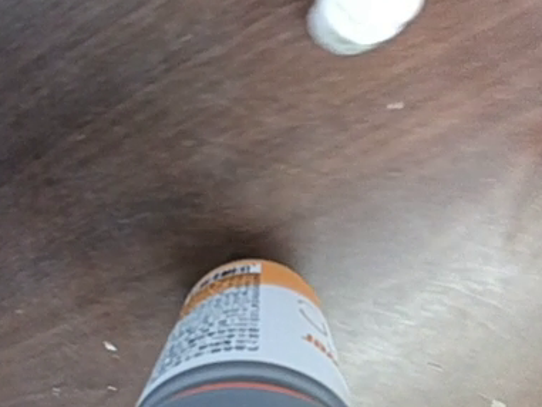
- At what distance from the camera does the spot at (x=482, y=394) appear? (in millimeters) Format: JSON
- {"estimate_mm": 215}
- what is distance of the spot at (x=133, y=23) to the camera
(in millimeters) Format: JSON
- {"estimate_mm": 181}
- Work out how far the spot at (x=350, y=333) is from the camera's viewpoint. (in millimeters) Format: JSON
- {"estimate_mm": 205}
- Looking at this photo, what's the depth of the spot at (x=357, y=110)? (in millimeters) Format: JSON
- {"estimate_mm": 192}
- What's the depth to the spot at (x=302, y=309)? (in millimeters) Format: JSON
- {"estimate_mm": 134}
- Find the distance between the spot at (x=133, y=23) and the spot at (x=482, y=394). (in millimeters) Format: JSON
- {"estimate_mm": 239}
